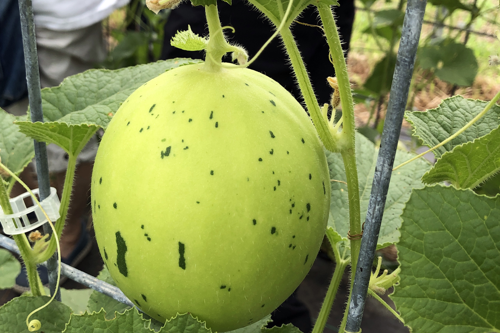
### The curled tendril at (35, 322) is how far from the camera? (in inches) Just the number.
18.4

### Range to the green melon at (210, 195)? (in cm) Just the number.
37.8

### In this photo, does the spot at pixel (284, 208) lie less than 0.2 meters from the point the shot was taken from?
no

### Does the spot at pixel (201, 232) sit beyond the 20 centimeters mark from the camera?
yes

